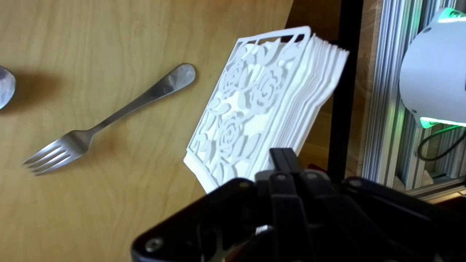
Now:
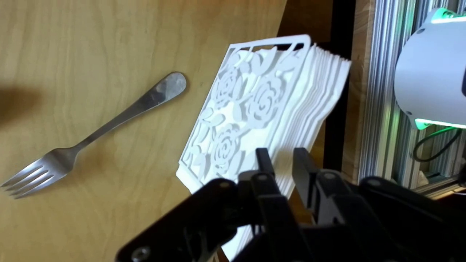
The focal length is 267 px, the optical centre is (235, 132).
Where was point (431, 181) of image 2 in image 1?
[436, 181]
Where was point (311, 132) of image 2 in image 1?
[308, 116]
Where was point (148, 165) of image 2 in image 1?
[157, 150]
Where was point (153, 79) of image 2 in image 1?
[164, 70]
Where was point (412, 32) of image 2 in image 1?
[418, 31]
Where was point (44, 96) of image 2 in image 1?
[64, 81]
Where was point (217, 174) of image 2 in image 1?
[222, 158]
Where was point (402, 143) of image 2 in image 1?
[406, 141]
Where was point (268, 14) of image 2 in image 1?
[276, 10]
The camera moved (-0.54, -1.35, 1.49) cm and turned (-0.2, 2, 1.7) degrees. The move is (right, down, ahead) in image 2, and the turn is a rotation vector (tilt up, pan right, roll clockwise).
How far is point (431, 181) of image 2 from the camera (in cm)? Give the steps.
In image 1: (436, 181)
Lens distortion: small
With the camera's turn undone = (436, 181) rotated by (0.2, -2, -1.7) degrees = (423, 173)
Parallax in x = 423 - 431 = -8 px, too small to triangulate
Depth ≈ 51.6 cm
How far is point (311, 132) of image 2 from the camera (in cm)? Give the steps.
In image 1: (308, 116)
Lens distortion: small
With the camera's turn undone = (308, 116) rotated by (0.2, -2, -1.7) degrees = (298, 113)
Parallax in y = 113 - 132 = -19 px
Pixels from centre = 113 - 132 = -19 px
Depth = (focal length · move down - pixels from centre · move ahead) / parallax = (267 · (-1.35) - (-19) · 1.49) / (-19) = (-360.45 - (-28.31)) / (-19) = -332.14 / (-19) = 17.5 cm
